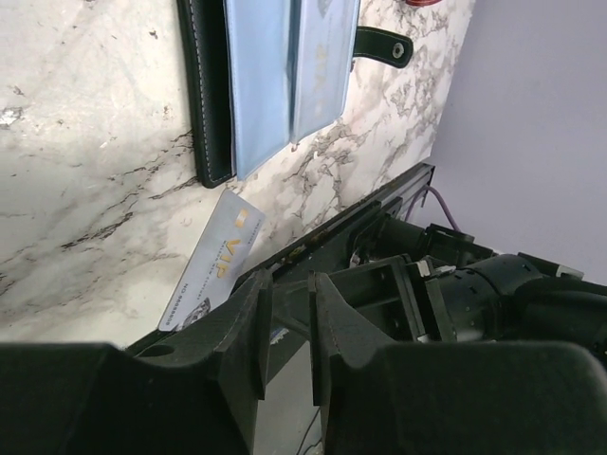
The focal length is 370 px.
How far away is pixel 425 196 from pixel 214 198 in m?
0.661

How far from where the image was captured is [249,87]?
6.81 inches

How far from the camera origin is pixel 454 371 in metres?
0.033

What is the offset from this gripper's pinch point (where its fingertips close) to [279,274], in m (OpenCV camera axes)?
(-0.017, 0.017, 0.171)

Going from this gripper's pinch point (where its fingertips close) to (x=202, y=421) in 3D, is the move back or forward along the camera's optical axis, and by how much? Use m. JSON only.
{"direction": "back", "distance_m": 0.087}

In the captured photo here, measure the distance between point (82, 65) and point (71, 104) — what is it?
0.042ft

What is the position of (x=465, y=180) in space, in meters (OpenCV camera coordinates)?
(0.314, -0.102, 0.733)

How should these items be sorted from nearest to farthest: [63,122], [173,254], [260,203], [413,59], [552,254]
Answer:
1. [63,122]
2. [173,254]
3. [260,203]
4. [413,59]
5. [552,254]

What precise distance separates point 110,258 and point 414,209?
0.669m

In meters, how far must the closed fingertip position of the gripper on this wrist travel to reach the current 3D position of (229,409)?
0.071

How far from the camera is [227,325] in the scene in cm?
8.9

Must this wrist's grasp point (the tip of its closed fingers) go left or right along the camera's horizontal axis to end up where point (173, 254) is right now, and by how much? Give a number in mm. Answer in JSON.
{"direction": "left", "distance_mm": 61}

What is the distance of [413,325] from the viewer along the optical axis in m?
0.220

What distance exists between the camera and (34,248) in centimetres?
12.7

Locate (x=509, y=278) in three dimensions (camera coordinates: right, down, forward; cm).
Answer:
(14.6, 3.3, 26.6)

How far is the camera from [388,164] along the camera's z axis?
1.579ft

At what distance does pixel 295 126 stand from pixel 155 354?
0.180m

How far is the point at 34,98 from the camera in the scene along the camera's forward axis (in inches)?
4.37

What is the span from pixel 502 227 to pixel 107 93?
0.752m

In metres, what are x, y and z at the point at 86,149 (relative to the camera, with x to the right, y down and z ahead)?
(-0.078, -0.029, 0.130)

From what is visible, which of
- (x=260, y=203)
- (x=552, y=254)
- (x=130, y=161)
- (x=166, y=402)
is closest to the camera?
(x=166, y=402)

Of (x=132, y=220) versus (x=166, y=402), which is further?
(x=132, y=220)

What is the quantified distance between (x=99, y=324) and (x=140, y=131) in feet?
0.283

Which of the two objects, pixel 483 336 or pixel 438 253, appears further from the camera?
pixel 438 253

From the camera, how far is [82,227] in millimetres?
139

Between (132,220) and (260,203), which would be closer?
(132,220)

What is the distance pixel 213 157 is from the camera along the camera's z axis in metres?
0.180
